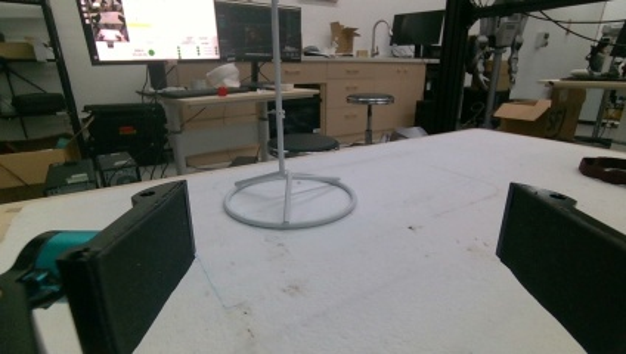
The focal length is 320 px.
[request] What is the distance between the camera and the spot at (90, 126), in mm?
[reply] 2339 mm
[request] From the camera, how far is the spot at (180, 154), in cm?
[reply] 176.9 cm
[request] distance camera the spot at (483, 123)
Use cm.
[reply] 325.7 cm
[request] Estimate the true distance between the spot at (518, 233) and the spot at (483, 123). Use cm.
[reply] 363.8 cm
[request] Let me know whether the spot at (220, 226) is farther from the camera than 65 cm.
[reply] Nope
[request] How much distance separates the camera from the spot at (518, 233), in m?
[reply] 0.084 m
